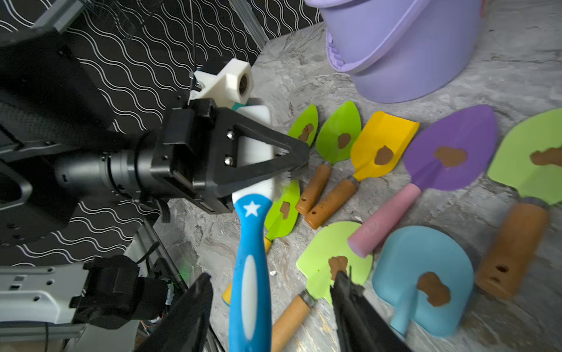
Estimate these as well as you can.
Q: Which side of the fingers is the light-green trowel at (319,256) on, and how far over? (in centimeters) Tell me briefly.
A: Estimate: 6.2 cm right.
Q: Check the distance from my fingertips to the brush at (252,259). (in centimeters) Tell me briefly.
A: It's 2.3 cm.
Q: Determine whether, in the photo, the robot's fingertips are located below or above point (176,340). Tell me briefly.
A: In the photo, the robot's fingertips are above point (176,340).
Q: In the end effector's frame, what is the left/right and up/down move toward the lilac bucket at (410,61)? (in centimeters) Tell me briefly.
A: Translate 16.5 cm right and 9.3 cm up.
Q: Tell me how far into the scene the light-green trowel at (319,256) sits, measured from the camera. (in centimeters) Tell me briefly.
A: It's about 26.2 cm away.
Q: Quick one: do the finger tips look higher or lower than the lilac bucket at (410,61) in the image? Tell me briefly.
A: In the image, the finger tips appear lower than the lilac bucket at (410,61).
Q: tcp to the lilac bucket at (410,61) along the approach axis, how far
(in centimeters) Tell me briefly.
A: 20.6 cm forward.
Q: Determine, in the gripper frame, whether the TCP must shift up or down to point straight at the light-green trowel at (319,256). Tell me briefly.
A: It's down.
